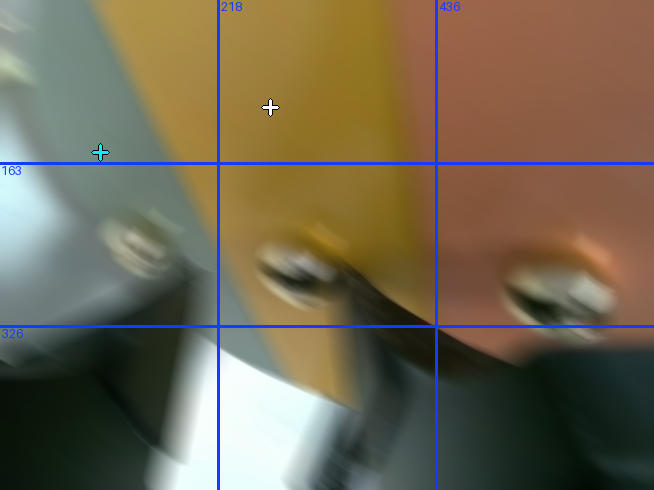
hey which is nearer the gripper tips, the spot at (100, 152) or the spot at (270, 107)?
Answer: The spot at (270, 107)
